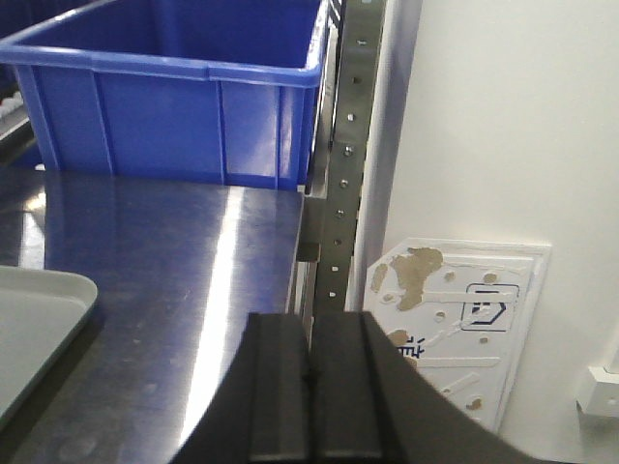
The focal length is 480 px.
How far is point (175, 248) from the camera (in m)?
0.442
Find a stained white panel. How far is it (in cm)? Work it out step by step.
Location: (455, 309)
Opposite edges: (366, 289), (526, 339)
Size in the image = √((526 − 366)² + (339 − 289)²) = 168 px
True size ≈ 32.5 cm
Distance = focal length × true size / size in the image = 480 × 32.5 / 168 = 92.9 cm
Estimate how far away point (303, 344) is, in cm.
10.0
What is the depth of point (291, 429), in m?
0.077
